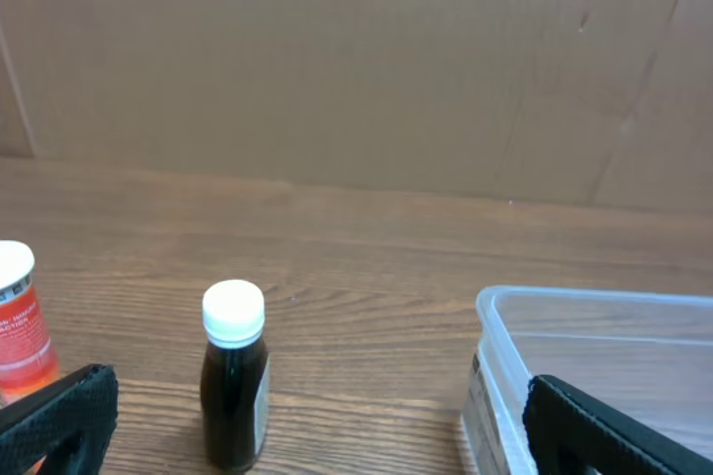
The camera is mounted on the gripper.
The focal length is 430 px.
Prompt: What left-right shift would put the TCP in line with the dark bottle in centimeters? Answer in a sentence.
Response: The lateral move that lines the hand up with the dark bottle is 4cm left.

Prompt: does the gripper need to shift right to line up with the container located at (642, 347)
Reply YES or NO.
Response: YES

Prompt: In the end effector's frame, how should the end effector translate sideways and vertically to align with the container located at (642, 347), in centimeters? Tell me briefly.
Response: Shift 21cm right and 11cm down.

